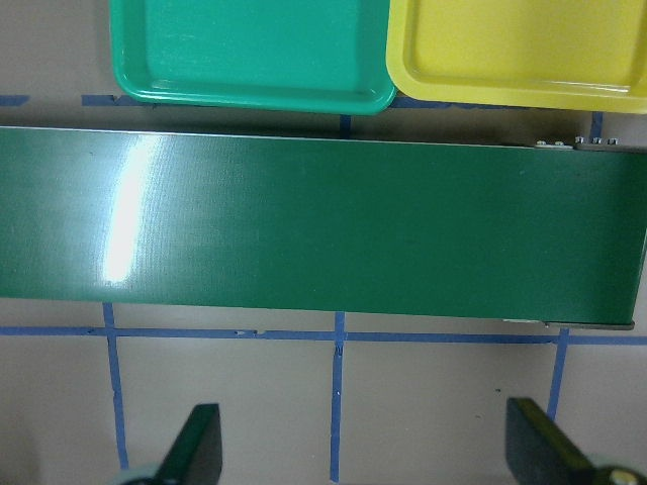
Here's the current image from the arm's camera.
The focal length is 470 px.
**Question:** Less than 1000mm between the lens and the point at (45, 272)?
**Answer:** yes

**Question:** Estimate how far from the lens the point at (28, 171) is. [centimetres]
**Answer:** 39.2

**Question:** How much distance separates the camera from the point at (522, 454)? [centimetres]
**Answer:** 13.4

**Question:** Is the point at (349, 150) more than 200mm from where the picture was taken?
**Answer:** yes

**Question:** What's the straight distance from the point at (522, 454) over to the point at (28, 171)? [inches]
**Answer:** 16.4

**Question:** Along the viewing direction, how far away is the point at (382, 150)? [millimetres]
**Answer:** 384

